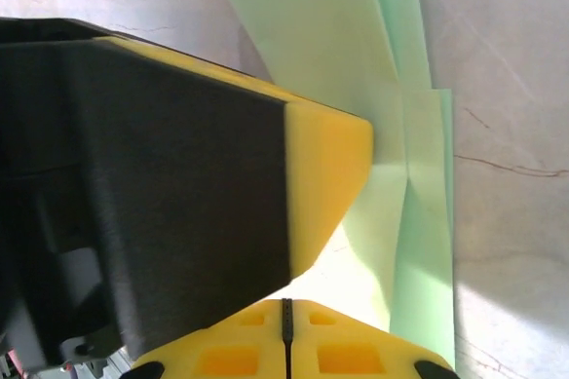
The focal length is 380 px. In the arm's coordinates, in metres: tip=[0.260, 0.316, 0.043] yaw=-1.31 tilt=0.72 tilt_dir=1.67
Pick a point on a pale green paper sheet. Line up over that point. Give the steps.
Pale green paper sheet: at (328, 11)
Going straight down, the gripper lands at: (358, 261)
Gap right in the picture ≈ -0.011 m
Gap up in the picture ≈ 0.070 m
Picture right, in the arm's axes = (cos(yaw), sin(yaw)) = (cos(-1.31), sin(-1.31)) = (0.258, -0.966)
Picture up, in the arm's axes = (-sin(yaw), cos(yaw)) = (0.966, 0.258)
Move = gap right × picture right + gap up × picture up = -0.011 × (0.258, -0.966) + 0.070 × (0.966, 0.258) = (0.065, 0.029) m
Goal = tip + move = (0.260, 0.316) + (0.065, 0.029) = (0.325, 0.345) m
Length of the move = √(0.065² + 0.029²) = 0.071 m
Lined up already (within 0.02 m)? 0.071 ≥ 0.02, so no
